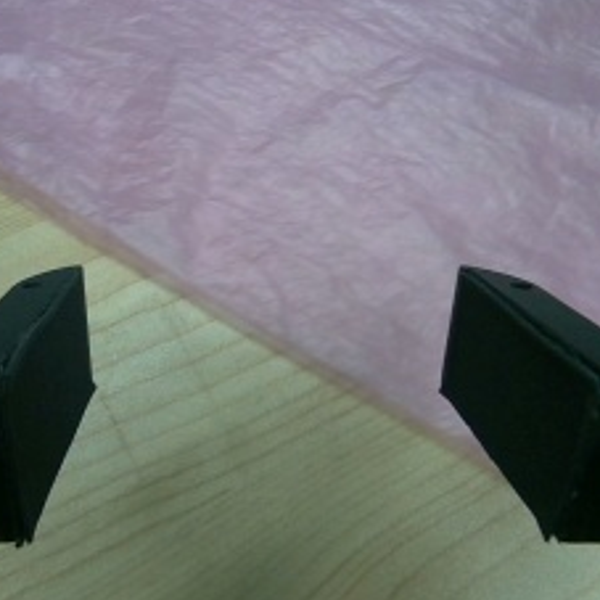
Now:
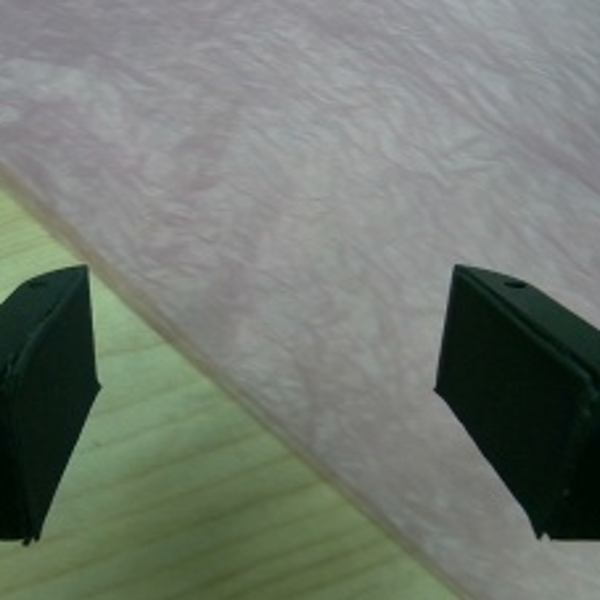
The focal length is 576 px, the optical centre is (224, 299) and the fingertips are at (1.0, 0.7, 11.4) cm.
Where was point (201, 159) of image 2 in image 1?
[145, 112]
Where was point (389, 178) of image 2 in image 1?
[321, 103]
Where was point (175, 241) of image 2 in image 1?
[132, 184]
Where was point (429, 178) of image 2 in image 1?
[358, 97]
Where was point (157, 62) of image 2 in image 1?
[92, 39]
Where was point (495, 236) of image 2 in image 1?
[428, 136]
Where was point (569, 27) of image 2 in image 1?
out of view
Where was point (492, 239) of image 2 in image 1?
[426, 139]
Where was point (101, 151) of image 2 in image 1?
[51, 120]
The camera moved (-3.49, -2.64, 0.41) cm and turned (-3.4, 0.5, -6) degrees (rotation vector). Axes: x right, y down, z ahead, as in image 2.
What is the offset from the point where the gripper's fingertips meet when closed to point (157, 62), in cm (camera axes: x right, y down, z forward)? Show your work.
Match in image 1: (92, 39)
Lens distortion: small
Without the rotation = (92, 39) rotated by (3.4, -0.5, 6) degrees = (113, -17)
Shift in y = -17 − 62 = -79 px
Pixels from centre = -17 − 299 = -316 px
Depth = (focal length × move down − pixels from centre × move ahead) ÷ shift = (576 × (-2.64) − (-316) × 0.41) ÷ (-79) = (-1520.64 − (-129.56)) ÷ (-79) = -1391.08 ÷ (-79) = 17.6 cm
Right of the camera = (x − centre x) × depth ÷ focal length = (157 − 224) × 17.6 ÷ 576 = -2.0 cm
Down from the camera = (y − centre y) × depth ÷ focal length = (62 − 299) × 17.6 ÷ 576 = -7.2 cm
Offset = (right, down, depth) − fingertips = (-2.0, -7.2, 17.6) − (1.0, 0.7, 11.4) = (-3.0, -7.9, 6.2) cm
Between the fingers? no
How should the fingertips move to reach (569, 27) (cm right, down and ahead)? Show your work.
Match in image 1: out of view, so can't triangulate
Depth ≈ 19.7 cm
Right of the camera = (x − centre x) × depth ÷ focal length = (569 − 224) × 19.7 ÷ 576 = 11.8 cm
Down from the camera = (y − centre y) × depth ÷ focal length = (27 − 299) × 19.7 ÷ 576 = -9.3 cm
Offset = (right, down, depth) − fingertips = (11.8, -9.3, 19.7) − (1.0, 0.7, 11.4) = (10.8, -10.0, 8.3) cm
Between the fingers? no
